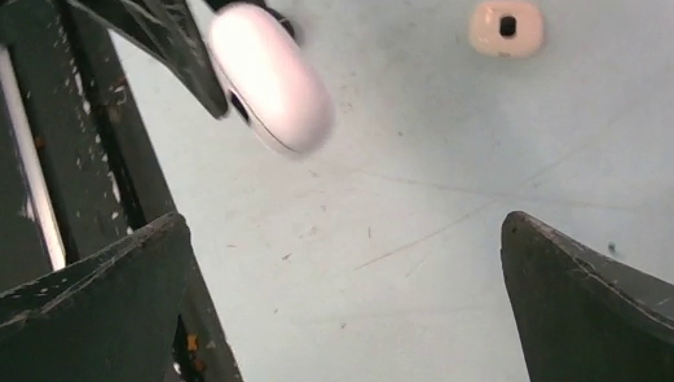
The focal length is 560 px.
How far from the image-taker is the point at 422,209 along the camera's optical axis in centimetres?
38.1

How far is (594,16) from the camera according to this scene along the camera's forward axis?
41.4cm

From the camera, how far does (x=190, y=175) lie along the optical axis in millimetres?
405

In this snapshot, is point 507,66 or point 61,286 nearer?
point 61,286

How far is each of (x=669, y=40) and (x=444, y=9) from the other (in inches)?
6.63

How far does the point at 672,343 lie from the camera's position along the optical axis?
0.070 m

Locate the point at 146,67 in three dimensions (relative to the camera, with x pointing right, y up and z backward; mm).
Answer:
(-150, 97, -436)

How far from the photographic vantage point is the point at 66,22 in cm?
46.1

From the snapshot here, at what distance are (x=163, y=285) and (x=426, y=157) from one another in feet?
0.936

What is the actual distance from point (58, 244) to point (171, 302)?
301mm

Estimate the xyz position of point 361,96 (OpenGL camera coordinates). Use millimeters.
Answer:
(19, 71, -412)

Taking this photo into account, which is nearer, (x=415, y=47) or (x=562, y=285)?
(x=562, y=285)

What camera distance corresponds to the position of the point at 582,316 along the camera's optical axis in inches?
3.82

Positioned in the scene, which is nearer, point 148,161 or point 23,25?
point 148,161

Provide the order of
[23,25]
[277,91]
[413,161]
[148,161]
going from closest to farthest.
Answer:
[277,91] < [413,161] < [148,161] < [23,25]

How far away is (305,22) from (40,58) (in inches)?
8.56

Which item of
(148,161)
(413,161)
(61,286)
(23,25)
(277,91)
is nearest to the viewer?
(61,286)

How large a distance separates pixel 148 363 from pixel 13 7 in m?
0.460

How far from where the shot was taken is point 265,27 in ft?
0.566

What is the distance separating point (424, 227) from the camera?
0.378 metres

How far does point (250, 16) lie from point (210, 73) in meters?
0.025

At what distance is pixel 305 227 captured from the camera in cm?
38.6

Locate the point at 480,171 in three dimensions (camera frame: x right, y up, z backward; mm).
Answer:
(100, 14, -385)
